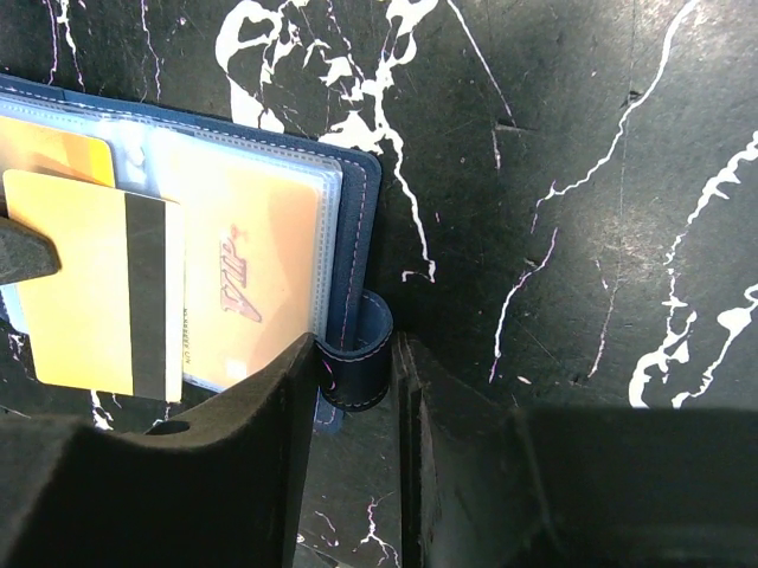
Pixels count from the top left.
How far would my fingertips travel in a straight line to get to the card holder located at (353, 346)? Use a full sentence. The gap from the gripper tips to the card holder located at (353, 346) is around 0.003 m.
